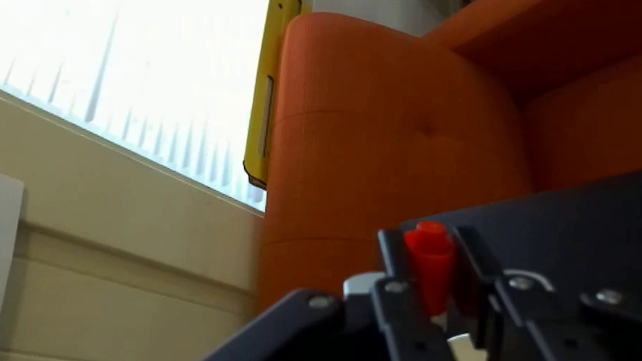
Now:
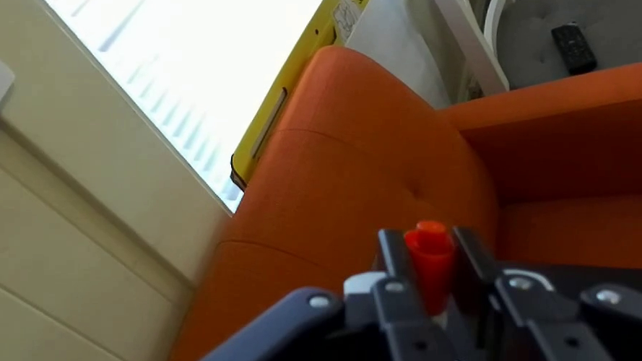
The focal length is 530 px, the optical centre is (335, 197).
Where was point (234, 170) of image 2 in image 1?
[250, 174]
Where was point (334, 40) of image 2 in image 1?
[301, 6]
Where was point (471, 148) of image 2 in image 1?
[469, 62]
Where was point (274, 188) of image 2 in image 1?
[290, 181]
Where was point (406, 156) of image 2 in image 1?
[406, 99]
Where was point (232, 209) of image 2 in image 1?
[262, 210]
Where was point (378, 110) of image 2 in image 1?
[364, 64]
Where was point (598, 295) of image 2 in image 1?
on the gripper
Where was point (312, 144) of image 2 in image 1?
[312, 125]
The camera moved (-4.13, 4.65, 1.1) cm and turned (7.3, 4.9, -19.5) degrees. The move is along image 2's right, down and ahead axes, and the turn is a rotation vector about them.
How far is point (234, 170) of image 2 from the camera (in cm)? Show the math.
In image 1: (250, 174)
Lens distortion: small
Corrected for the turn = (250, 174) rotated by (-7.3, -4.9, 19.5) degrees = (205, 205)
Parallax in y = 205 - 170 = 35 px
Pixels from centre = 205 - 197 = 8 px
Depth = (focal length * move down - pixels from centre * move ahead) / parallax = (530 * 4.65 - 8 * 1.1) / 35 = (2464.5 - 8.8) / 35 = 2455.7 / 35 = 70.2 cm
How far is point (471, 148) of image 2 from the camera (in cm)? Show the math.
In image 1: (469, 62)
Lens distortion: small
Corrected for the turn = (469, 62) rotated by (-7.3, -4.9, 19.5) degrees = (445, 175)
Parallax in y = 175 - 148 = 27 px
Pixels from centre = 175 - 197 = -22 px
Depth = (focal length * move down - pixels from centre * move ahead) / parallax = (530 * 4.65 - (-22) * 1.1) / 27 = (2464.5 - (-24.2)) / 27 = 2488.7 / 27 = 92.2 cm
